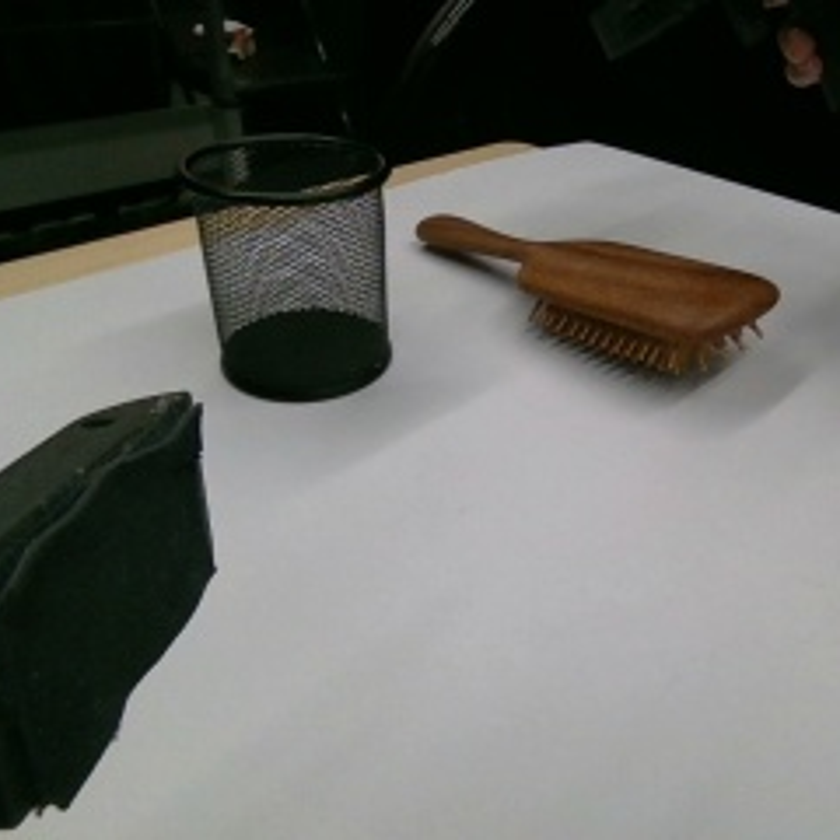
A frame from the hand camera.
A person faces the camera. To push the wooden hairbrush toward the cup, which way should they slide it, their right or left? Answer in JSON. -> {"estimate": "right"}
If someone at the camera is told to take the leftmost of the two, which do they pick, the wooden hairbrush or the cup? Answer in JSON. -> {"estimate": "the cup"}
